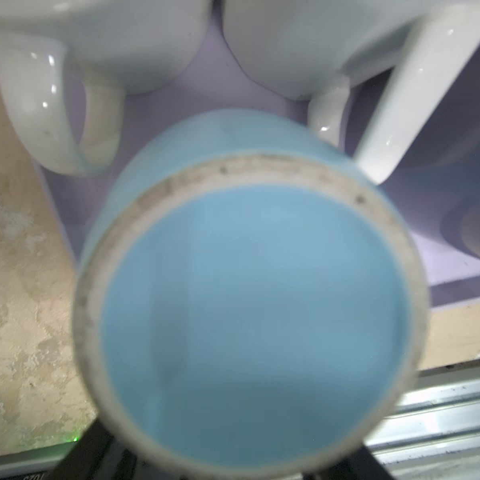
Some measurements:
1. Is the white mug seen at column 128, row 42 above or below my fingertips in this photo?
Above.
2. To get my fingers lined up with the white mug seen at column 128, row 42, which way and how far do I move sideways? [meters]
Left: 0.026 m.
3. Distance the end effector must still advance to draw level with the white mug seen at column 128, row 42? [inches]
1.1 in.
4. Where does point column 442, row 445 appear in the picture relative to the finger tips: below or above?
Below.
